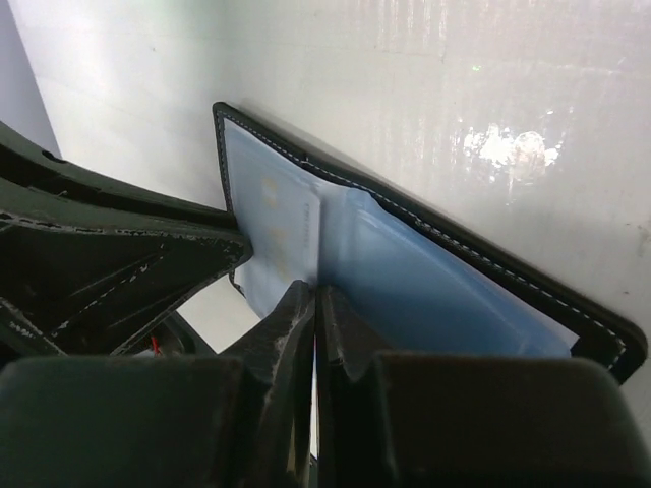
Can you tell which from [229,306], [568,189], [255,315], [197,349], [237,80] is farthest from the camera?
[197,349]

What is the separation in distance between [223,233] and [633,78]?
14.3cm

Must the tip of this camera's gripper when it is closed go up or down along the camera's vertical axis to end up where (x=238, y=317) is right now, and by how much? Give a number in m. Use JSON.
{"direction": "down", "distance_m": 0.025}

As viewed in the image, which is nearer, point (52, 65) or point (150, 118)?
point (150, 118)

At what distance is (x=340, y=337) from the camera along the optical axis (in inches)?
3.50

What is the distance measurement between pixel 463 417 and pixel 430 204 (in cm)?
8.3

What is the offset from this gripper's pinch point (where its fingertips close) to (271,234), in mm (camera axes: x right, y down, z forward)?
(-20, -23, 11)

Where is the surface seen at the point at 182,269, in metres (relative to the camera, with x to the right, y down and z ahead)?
(-0.060, 0.011, 0.163)

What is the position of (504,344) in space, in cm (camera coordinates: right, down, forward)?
(4.3, 2.4, 9.6)

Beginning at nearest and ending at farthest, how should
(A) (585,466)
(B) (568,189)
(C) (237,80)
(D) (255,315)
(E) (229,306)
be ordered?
(A) (585,466) < (B) (568,189) < (C) (237,80) < (D) (255,315) < (E) (229,306)

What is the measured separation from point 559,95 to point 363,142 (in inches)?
2.07

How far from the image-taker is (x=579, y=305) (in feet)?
0.268

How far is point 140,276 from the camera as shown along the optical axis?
0.508 feet

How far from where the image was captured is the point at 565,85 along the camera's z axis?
0.248 ft

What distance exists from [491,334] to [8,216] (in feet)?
0.474

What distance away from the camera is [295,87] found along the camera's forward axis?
0.422 feet

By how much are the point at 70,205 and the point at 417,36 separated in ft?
0.413

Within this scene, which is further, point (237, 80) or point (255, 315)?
point (255, 315)

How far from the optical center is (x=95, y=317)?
0.152 metres

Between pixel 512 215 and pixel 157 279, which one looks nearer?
pixel 512 215

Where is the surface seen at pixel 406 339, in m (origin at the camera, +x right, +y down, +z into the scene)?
(0.024, 0.029, 0.121)

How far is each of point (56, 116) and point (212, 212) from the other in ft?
1.104

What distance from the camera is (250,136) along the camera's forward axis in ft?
0.486

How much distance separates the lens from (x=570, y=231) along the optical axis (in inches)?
3.30

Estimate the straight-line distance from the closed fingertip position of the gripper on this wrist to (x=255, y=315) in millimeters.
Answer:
75

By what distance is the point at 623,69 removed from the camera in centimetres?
6.9

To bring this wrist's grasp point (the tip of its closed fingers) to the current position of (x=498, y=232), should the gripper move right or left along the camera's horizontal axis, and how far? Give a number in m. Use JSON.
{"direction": "right", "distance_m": 0.044}
